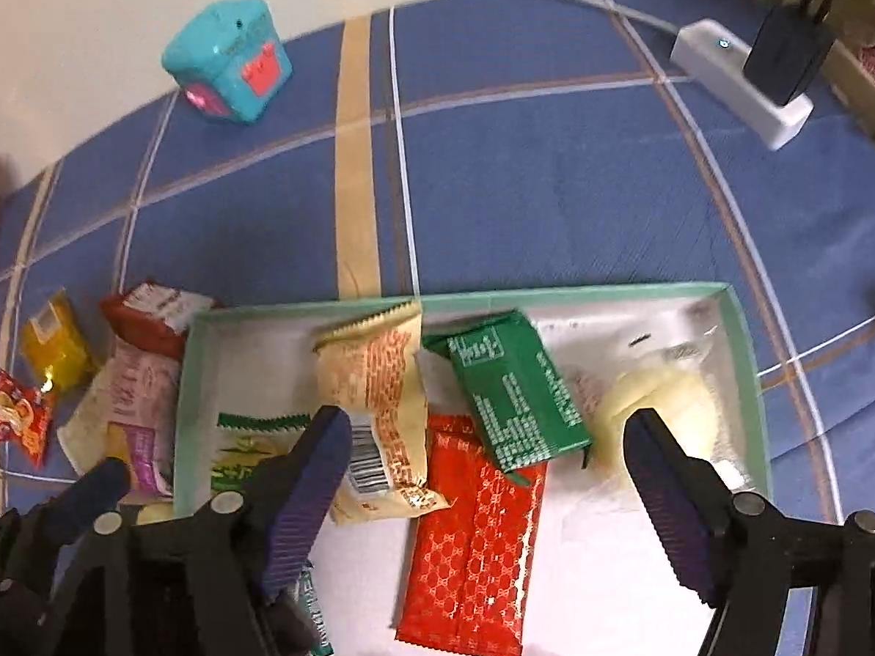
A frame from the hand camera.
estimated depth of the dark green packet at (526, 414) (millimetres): 179
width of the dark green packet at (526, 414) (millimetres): 40
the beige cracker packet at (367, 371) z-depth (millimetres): 186
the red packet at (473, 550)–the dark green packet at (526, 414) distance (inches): 3
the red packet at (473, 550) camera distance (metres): 0.18
